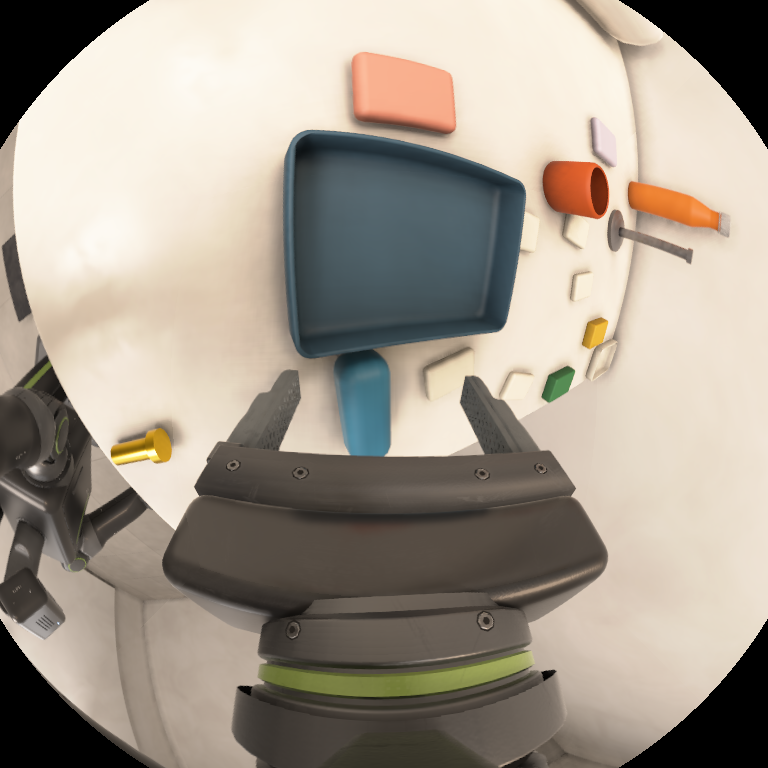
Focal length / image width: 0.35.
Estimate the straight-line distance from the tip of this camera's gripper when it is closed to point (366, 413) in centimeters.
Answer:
2.2

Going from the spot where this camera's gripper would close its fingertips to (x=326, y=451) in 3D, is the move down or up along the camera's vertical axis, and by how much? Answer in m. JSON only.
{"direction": "down", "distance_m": 0.056}

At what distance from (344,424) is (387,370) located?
50 mm

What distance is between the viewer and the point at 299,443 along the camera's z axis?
8.17 inches

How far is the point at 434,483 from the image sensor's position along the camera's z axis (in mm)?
68

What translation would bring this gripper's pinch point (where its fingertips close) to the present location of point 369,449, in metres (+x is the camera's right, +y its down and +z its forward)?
(-0.009, 0.046, 0.029)

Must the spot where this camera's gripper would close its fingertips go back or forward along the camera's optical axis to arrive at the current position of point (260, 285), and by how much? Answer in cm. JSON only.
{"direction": "back", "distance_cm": 2.6}

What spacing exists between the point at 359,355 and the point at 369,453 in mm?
74

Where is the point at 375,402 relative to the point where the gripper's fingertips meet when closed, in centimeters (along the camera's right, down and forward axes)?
(-0.4, 1.0, 0.9)

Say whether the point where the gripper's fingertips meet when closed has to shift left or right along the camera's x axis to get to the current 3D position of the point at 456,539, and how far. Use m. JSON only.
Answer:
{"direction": "right", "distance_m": 0.017}

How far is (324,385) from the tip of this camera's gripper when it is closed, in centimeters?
4.9

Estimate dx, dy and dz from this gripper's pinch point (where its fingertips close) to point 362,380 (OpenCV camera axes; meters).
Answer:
(-0.012, -0.004, -0.003)

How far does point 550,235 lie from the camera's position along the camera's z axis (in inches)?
8.26

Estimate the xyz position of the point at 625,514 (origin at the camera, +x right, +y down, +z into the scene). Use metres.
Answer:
(0.597, 0.322, 0.424)

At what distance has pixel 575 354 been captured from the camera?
35.3 cm

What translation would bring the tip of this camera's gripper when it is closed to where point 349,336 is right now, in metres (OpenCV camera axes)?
(-0.020, -0.031, 0.002)

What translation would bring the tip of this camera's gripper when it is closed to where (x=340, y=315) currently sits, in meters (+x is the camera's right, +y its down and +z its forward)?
(-0.026, -0.045, 0.002)

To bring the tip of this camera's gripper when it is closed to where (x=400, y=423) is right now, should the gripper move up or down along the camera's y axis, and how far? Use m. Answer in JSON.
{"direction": "down", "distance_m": 0.034}

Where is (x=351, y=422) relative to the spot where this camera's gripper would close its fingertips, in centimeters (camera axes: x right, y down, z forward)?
(-2.0, 2.4, 1.4)

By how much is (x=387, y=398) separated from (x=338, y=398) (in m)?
0.033
